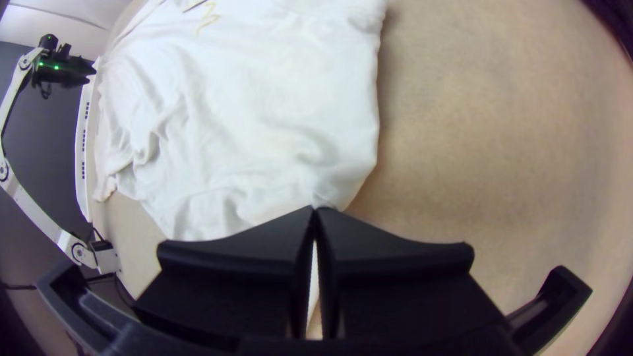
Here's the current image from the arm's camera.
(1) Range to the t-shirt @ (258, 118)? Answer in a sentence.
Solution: Relative to the camera, the t-shirt @ (258, 118) sits at a depth of 15.7cm.
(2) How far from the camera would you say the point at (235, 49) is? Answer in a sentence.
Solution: The distance between the lens and the point at (235, 49) is 17.3cm.
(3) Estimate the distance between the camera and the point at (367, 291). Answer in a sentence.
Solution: The camera is separated from the point at (367, 291) by 3.7cm.
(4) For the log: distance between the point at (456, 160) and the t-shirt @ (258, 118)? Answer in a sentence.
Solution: The real-world distance between the point at (456, 160) and the t-shirt @ (258, 118) is approximately 13.2cm.
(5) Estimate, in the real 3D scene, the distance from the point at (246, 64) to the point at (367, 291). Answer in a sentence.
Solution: The point at (367, 291) lies at a distance from the point at (246, 64) of about 17.4cm.
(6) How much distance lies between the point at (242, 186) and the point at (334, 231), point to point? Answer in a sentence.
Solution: The 3D distance between the point at (242, 186) and the point at (334, 231) comes to 10.9cm.
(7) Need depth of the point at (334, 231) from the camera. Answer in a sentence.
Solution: Seen from the camera, the point at (334, 231) lies at a depth of 6.4cm.
